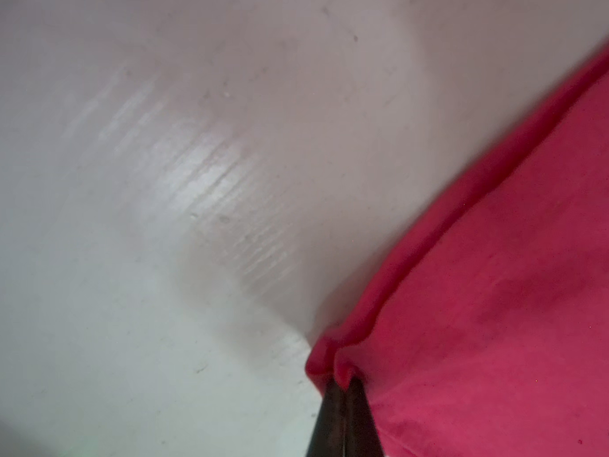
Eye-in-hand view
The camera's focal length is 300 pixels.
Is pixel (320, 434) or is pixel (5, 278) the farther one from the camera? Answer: Pixel (5, 278).
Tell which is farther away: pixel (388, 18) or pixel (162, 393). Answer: Pixel (162, 393).
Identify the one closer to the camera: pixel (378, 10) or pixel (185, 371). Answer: Pixel (378, 10).
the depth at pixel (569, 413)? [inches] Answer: About 3.8 inches.
